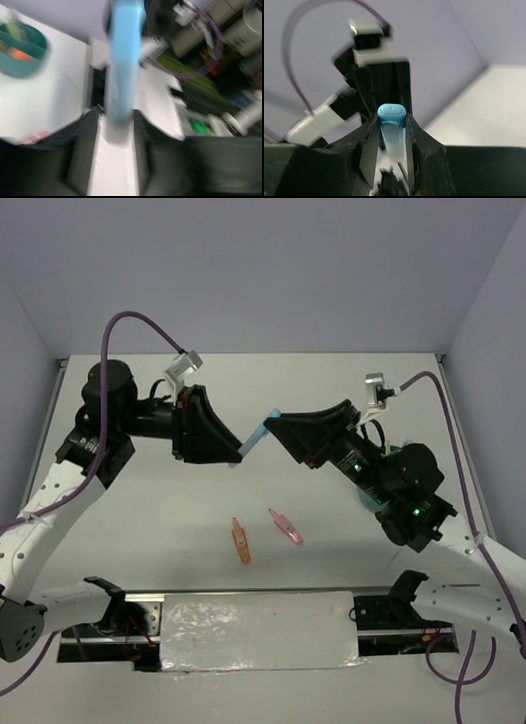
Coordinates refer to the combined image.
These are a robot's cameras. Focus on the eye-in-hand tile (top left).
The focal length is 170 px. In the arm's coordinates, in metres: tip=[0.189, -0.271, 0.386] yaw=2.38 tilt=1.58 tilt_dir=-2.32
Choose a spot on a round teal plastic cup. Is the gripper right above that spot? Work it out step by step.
Round teal plastic cup: at (17, 66)
Where the gripper would land: (114, 111)
Offset right in the image ~ -0.137 m
Offset up in the image ~ 0.258 m
Image right, in the arm's axes = (cos(yaw), sin(yaw)) = (cos(2.38), sin(2.38)) = (-0.724, 0.690)
Image up, in the arm's axes = (-sin(yaw), cos(yaw)) = (-0.690, -0.724)
Move = offset right * image right + offset up * image up = -0.137 * (-0.724, 0.690) + 0.258 * (-0.690, -0.724) = (-0.079, -0.281) m
Goal = tip + move = (0.189, -0.271) + (-0.079, -0.281) = (0.110, -0.552) m
Distance to move = sqrt((-0.079)**2 + (-0.281)**2) = 0.292 m
Lined up (within 0.02 m)? 0.292 >= 0.02, so no
